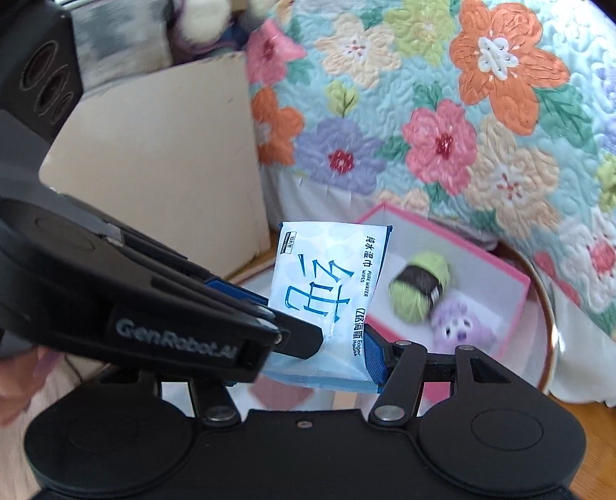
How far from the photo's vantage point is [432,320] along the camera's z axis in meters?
0.41

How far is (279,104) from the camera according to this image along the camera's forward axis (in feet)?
1.46

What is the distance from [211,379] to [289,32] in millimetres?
545

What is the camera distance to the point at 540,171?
259mm

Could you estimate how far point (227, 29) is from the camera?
0.42 meters

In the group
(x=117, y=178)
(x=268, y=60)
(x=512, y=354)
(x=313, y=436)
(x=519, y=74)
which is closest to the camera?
(x=313, y=436)

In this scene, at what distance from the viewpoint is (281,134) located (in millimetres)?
474

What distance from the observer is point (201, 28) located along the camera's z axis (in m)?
0.34

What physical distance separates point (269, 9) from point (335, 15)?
139 mm

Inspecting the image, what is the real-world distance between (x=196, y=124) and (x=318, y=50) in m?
0.24

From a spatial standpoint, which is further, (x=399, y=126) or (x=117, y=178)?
(x=399, y=126)

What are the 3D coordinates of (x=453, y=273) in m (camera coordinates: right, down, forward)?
(0.230, 0.042, 0.451)

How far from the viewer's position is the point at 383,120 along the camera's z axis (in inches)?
17.10

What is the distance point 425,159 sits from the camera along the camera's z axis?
17.27 inches

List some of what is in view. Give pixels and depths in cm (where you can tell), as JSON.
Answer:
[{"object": "purple toy", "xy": [460, 323], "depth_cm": 37.5}, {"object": "pink box", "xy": [512, 308]}]

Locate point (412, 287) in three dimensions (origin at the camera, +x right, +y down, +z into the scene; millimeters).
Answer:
(137, 56, 404)

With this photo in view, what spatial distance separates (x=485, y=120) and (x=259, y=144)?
0.38 meters

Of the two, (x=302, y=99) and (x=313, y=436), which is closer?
(x=313, y=436)
